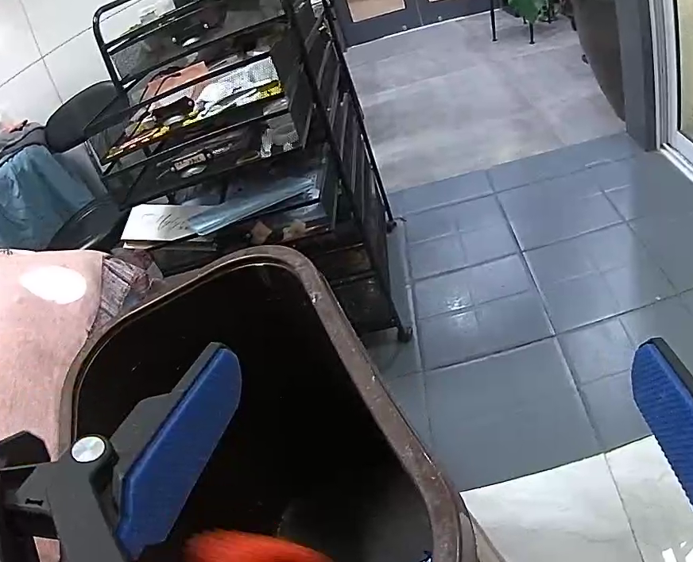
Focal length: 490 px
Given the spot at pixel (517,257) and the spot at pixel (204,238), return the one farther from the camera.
The spot at pixel (517,257).
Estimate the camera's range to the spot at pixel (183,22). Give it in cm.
68.8cm.
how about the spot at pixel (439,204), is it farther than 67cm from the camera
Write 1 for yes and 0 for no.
1
